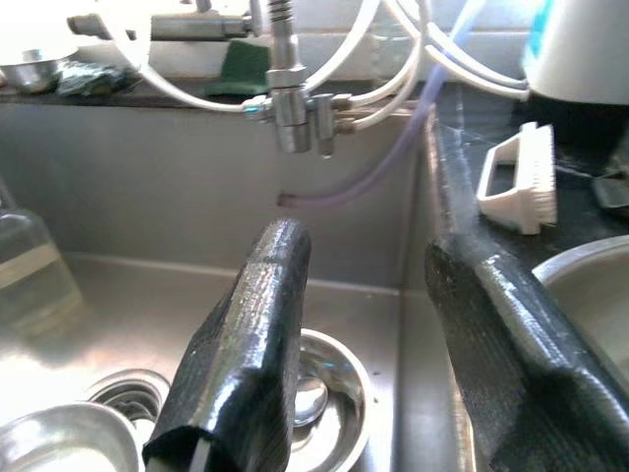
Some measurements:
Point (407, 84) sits 10 in from the camera.
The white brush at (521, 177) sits 8 in from the camera.
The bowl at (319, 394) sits 15 in from the camera.
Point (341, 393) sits 14 in from the camera.
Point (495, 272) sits 3 in from the camera.
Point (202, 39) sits 15 in from the camera.
